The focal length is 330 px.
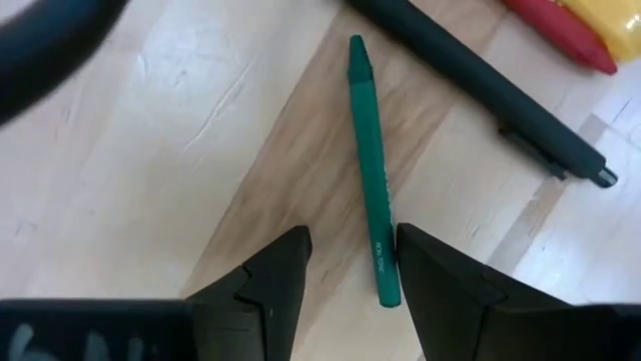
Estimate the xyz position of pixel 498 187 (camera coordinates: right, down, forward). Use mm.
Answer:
(52, 1, 95)

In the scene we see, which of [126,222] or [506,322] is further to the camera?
[126,222]

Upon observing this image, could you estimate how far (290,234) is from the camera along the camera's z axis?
9.3 cm

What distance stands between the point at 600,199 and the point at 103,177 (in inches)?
5.74

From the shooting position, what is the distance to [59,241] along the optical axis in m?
0.094

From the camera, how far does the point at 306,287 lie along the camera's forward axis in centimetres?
10.0

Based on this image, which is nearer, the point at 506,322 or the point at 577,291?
the point at 506,322

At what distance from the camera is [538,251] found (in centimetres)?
10.0

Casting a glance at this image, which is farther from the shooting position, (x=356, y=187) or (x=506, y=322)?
(x=356, y=187)

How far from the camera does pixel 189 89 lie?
0.086 metres

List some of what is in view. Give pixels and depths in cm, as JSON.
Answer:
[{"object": "green crayon", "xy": [371, 161], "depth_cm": 8.9}]

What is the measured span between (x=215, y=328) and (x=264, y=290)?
2.5 centimetres

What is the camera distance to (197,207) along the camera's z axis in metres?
0.093

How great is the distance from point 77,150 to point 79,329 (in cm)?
7.2

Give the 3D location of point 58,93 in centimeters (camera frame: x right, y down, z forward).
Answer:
(-7.0, -2.4, 8.5)

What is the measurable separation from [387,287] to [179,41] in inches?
3.52

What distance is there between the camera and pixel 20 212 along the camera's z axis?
9.1 centimetres

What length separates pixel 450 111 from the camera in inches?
3.53
